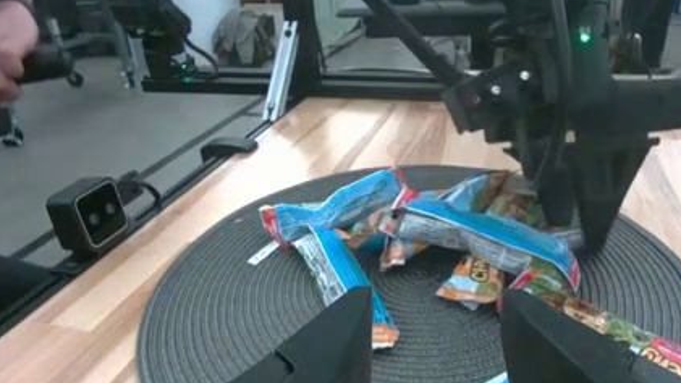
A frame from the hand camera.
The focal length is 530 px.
Give the depth of the spot at x=602, y=267 relative to the camera. Give it in cm.

35

the spot at x=322, y=167 or the spot at x=42, y=102 nearer to camera

spot at x=322, y=167

Which one is closer to the lens, the spot at x=224, y=4 or the spot at x=227, y=86, in this image?

spot at x=227, y=86

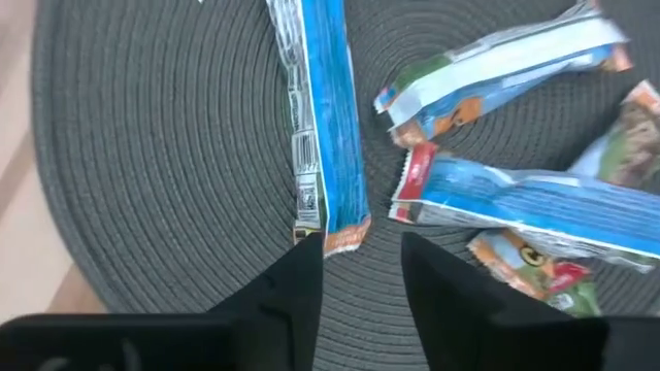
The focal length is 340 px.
Give the depth of the spot at x=309, y=167 relative to the camera. Give it in cm.

15

